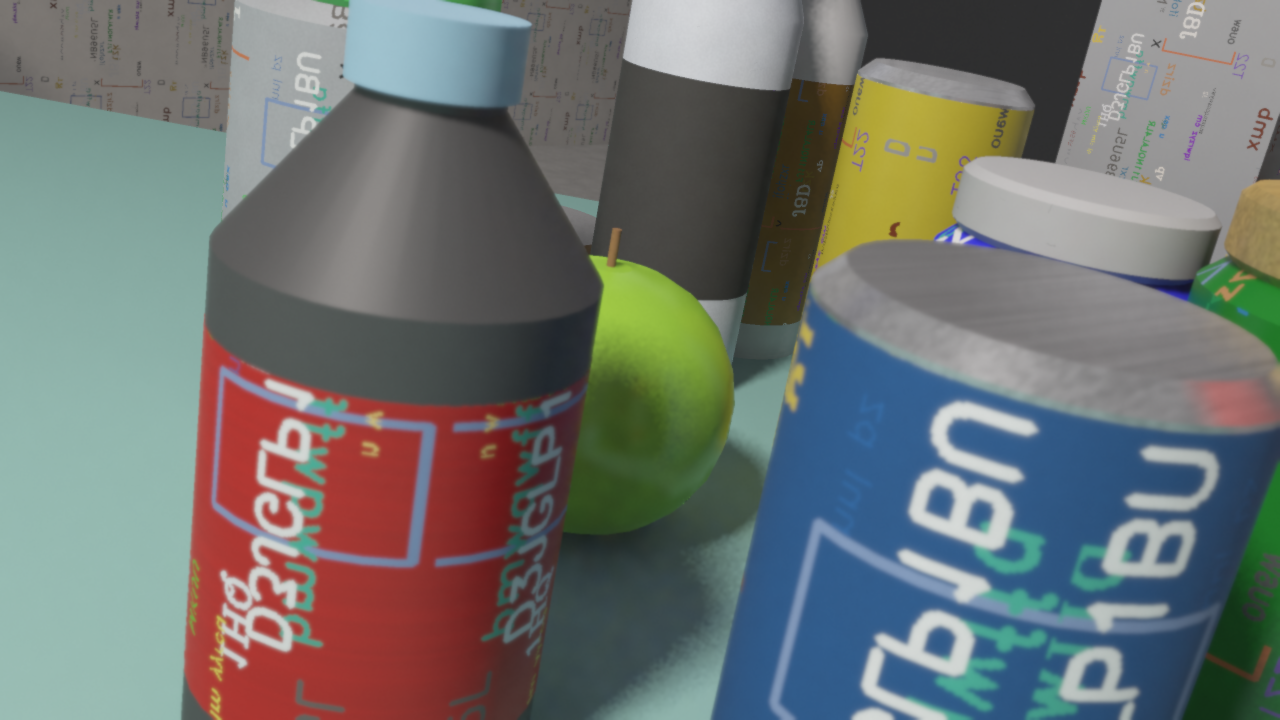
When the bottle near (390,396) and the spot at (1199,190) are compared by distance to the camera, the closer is the bottle near (390,396).
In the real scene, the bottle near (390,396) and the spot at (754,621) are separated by 66 millimetres, point to point.
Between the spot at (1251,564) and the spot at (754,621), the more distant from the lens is the spot at (1251,564).
